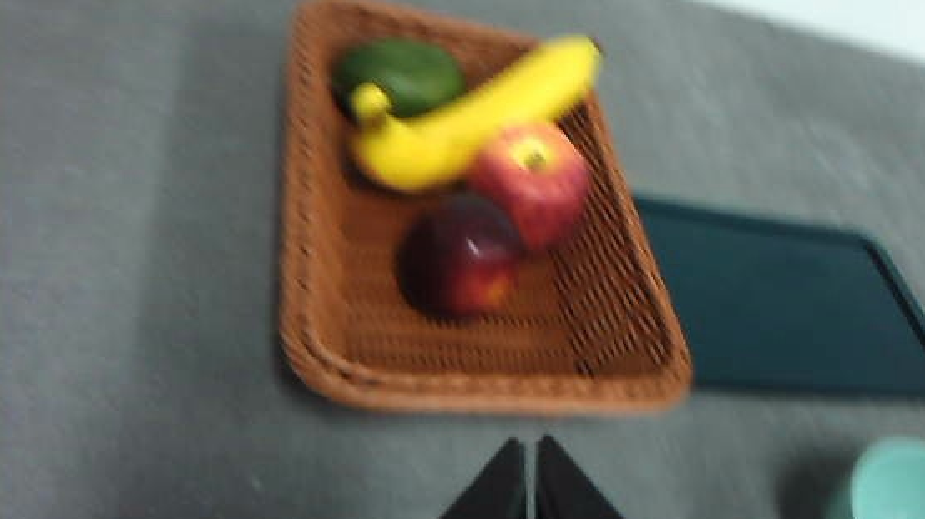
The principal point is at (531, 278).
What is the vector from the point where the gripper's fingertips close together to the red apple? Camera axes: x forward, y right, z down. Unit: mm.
281, 0, -80
